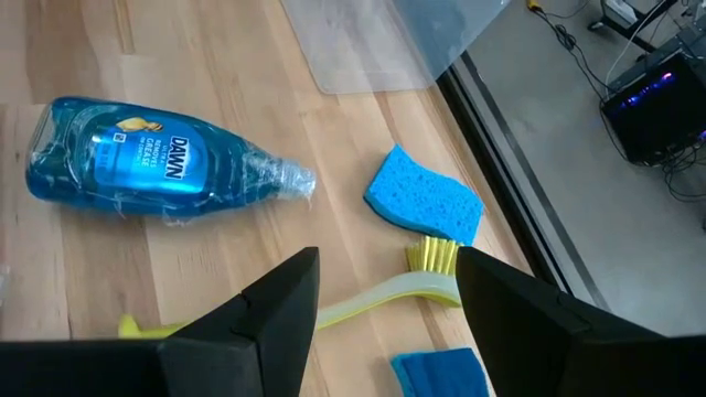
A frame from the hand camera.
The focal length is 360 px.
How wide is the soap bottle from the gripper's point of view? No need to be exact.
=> 3 inches.
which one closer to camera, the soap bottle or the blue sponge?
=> The soap bottle.
